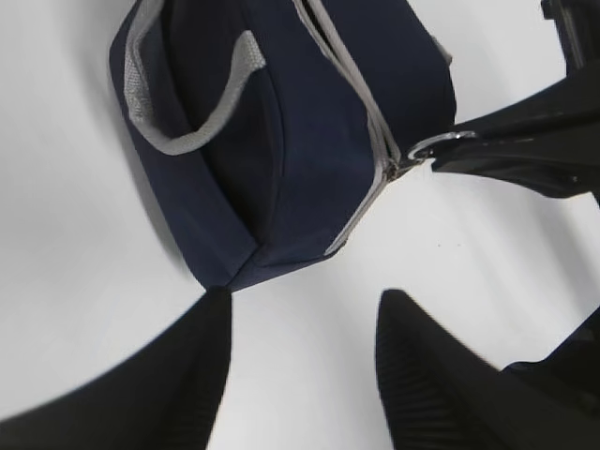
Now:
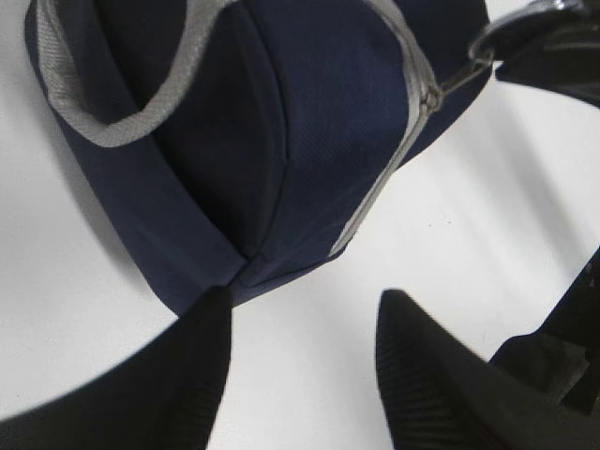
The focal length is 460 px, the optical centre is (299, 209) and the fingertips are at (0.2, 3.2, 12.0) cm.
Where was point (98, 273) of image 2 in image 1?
[150, 255]
